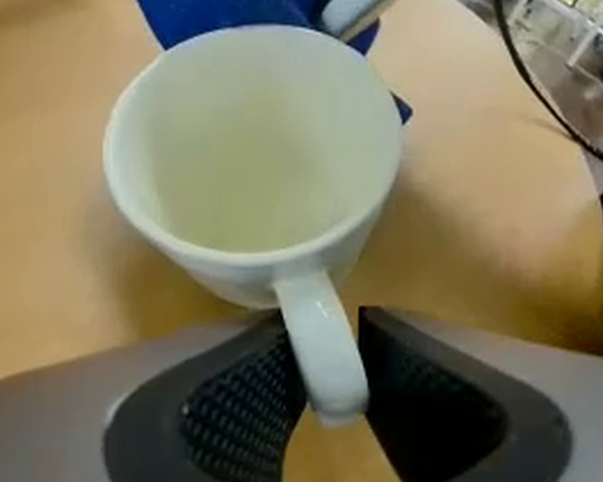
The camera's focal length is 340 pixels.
[request] How far does the handle seen at (x=316, y=348) lie from the point of view of this shot? Reply in plain English.
[reply] The estimated depth of the handle seen at (x=316, y=348) from the camera is 0.101 metres.
[request] Depth-wise, which is further back, pixel (x=430, y=165) or pixel (x=371, y=83)? Reply in plain English.
[reply] Seen from the camera, of pixel (x=430, y=165) and pixel (x=371, y=83) the further one is pixel (x=430, y=165).
[request] Distance of pixel (x=462, y=149) from the lens? Reply in plain English.
[reply] From the viewpoint of this photo, pixel (x=462, y=149) is 0.245 metres away.
[request] How far into the scene is pixel (x=218, y=5), counting from the camera? Reply in plain English.
[reply] Along the camera's viewing axis, pixel (x=218, y=5) is 0.101 metres out.
[request] Check: pixel (x=510, y=229) nearer than 0.09 metres to camera? True or false?
[reply] False.
